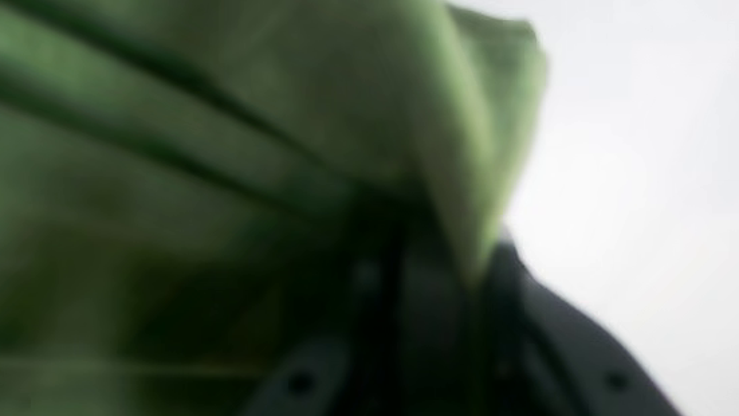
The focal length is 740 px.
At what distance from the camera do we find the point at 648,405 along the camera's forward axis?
0.075m

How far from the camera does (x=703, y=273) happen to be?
0.676 m

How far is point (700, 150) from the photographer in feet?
1.885

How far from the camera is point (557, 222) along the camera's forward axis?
2.107 feet
